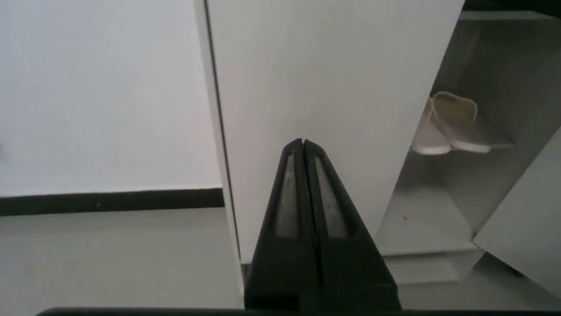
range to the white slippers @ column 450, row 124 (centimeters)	48.9
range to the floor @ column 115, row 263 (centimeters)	67.2
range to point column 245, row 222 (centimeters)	43.3
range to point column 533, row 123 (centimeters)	44.3
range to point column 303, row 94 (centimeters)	30.3
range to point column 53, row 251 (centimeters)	69.3
